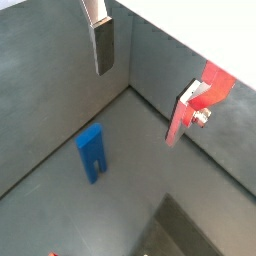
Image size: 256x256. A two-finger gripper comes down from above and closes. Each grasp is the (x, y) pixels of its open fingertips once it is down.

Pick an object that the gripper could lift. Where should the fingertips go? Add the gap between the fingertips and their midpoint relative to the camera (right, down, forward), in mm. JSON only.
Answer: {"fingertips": [[74, 164], [108, 135]], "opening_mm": 63, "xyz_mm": [-52, 24, 249]}

